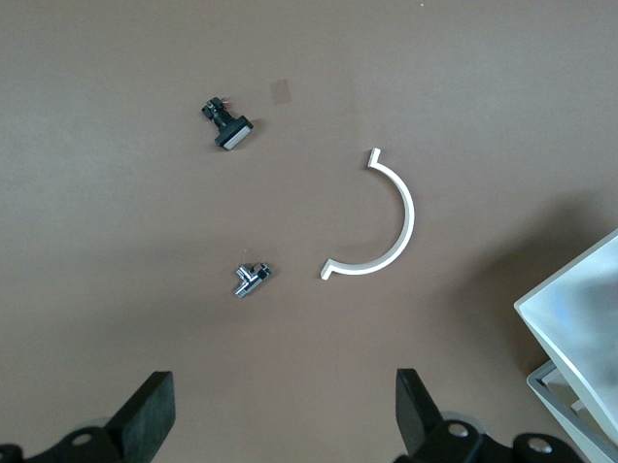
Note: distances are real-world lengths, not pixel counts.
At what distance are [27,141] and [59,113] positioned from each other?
0.060 meters

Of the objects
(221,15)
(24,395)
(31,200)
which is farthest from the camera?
(24,395)

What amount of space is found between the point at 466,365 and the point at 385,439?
178 millimetres

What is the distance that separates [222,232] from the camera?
53.6 centimetres

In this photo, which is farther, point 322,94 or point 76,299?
point 76,299

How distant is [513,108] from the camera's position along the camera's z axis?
0.512 metres

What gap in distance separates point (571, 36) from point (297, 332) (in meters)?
0.554

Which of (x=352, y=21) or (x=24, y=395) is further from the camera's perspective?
(x=24, y=395)

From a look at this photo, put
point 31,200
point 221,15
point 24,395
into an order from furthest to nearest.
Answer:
point 24,395
point 31,200
point 221,15

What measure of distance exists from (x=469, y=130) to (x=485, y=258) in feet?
0.609

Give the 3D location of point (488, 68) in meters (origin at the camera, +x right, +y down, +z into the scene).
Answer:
(0.241, -0.219, 0.503)

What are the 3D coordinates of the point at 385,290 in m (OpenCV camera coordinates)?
(0.113, 0.088, 0.555)

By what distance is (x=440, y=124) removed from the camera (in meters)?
0.515

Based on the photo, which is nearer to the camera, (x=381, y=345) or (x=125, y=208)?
(x=125, y=208)

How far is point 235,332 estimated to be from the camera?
563mm

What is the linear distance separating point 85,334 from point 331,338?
1.216ft

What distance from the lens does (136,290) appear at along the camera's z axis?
1.803ft

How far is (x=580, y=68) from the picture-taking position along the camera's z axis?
504mm

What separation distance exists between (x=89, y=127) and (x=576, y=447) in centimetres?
88.2

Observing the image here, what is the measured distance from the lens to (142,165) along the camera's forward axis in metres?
0.519

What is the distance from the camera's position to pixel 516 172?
20.74 inches

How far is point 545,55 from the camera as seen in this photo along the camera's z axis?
0.501 metres

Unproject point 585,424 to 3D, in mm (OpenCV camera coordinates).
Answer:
(350, 245, 468)
